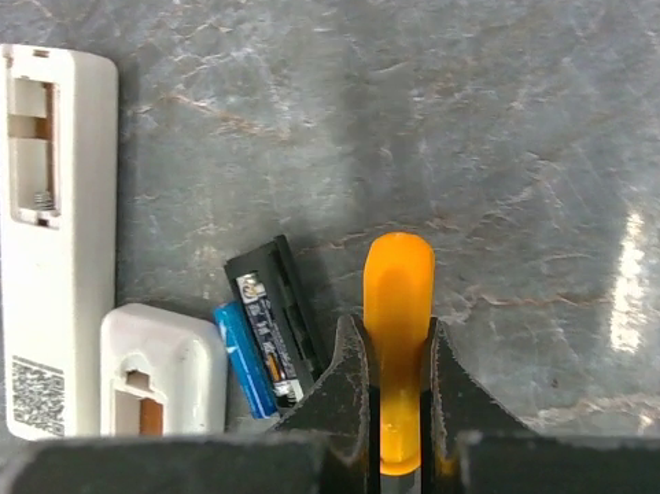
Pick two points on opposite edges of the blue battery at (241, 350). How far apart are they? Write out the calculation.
Physical span ≈ 4.1 cm
Edge pixels: (224, 305), (266, 415)
Span in the image = √((266 − 224)² + (415 − 305)²) = 118 px
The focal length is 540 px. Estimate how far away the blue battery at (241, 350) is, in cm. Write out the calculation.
Depth = focal length × physical span / span in the image = 540 × 4.1 / 118 = 18.8 cm
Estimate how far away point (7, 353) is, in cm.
20.7
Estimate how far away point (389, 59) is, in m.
0.165
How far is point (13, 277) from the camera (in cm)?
19.7
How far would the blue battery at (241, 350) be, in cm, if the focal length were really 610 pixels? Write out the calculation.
Depth = focal length × physical span / span in the image = 610 × 4.1 / 118 = 21.2 cm
